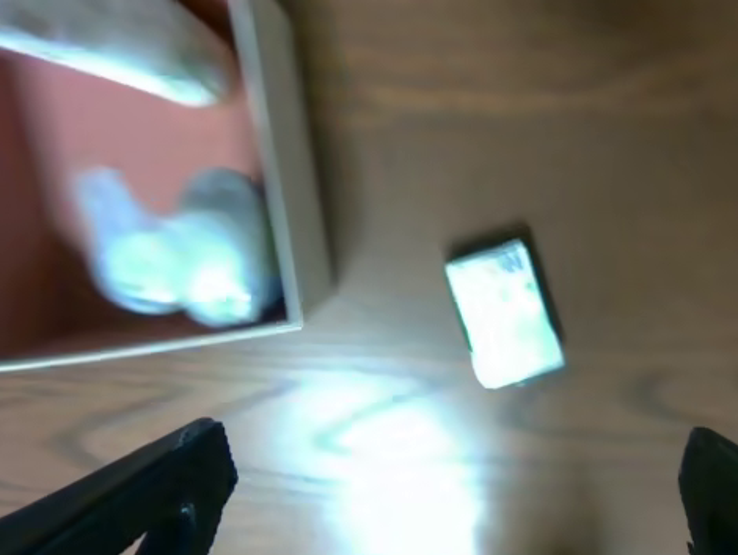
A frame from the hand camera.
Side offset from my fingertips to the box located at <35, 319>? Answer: Left by 10.6 in
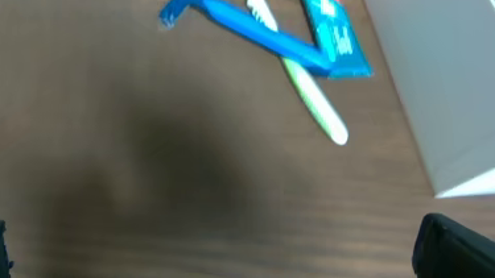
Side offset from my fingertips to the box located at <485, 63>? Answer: Right by 5.4 in
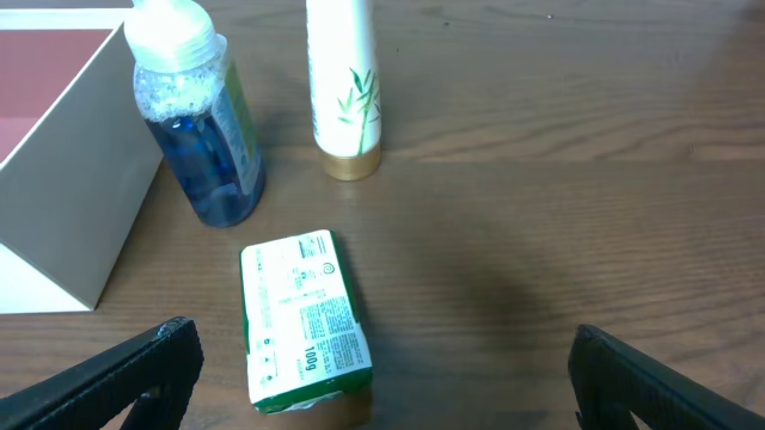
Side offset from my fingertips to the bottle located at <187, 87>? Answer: Left by 3.9 in
